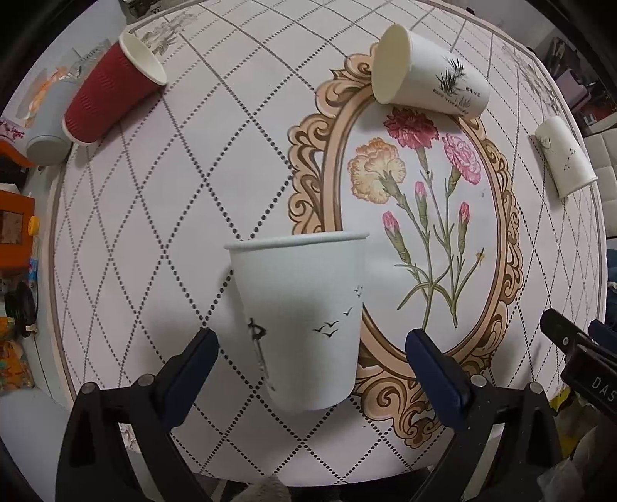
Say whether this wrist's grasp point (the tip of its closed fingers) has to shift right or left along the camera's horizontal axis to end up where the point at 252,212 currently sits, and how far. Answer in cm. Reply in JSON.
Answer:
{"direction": "left", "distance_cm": 4.1}

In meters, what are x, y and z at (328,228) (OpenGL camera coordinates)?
(0.013, 0.023, -0.162)

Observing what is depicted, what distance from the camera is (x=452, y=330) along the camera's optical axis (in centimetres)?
16.0

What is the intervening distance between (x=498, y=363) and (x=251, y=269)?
23.6cm

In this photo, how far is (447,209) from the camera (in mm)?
162

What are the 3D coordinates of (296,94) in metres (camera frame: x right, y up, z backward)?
(-0.011, 0.143, -0.166)

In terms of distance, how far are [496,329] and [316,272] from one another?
0.620 feet

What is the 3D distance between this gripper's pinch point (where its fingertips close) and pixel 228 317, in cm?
6.6

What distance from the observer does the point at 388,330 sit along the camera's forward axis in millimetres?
160

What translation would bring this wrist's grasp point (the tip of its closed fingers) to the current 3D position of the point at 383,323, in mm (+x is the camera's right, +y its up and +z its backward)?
(53, -9, -29)

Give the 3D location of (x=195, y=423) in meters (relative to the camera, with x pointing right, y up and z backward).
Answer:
(-0.102, -0.144, -0.157)

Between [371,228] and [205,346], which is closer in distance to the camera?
[205,346]

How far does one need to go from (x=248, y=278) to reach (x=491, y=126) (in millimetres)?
278

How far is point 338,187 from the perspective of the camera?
0.163 meters

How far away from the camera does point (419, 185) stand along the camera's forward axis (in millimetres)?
163

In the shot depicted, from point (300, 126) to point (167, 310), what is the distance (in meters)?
0.179

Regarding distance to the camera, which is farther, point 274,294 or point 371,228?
point 371,228

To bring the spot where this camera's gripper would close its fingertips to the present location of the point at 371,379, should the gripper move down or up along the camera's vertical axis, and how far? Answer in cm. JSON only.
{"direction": "down", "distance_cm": 5.3}

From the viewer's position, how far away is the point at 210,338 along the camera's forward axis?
10.2 cm

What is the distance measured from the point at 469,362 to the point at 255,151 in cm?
24.9

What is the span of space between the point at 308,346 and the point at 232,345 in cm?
8.4

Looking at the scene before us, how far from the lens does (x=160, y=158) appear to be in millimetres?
164

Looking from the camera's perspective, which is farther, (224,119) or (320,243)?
(224,119)

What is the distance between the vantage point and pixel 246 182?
0.535 feet

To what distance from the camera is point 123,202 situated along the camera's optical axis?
16.3 cm
